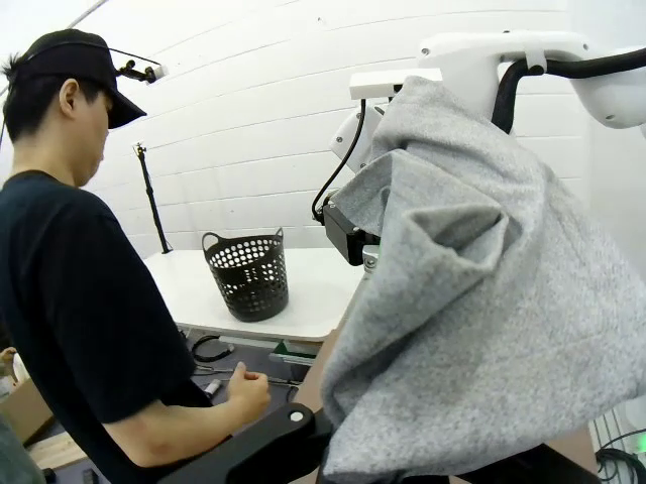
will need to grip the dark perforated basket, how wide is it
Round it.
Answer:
20 centimeters.
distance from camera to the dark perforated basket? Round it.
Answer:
98 centimeters.
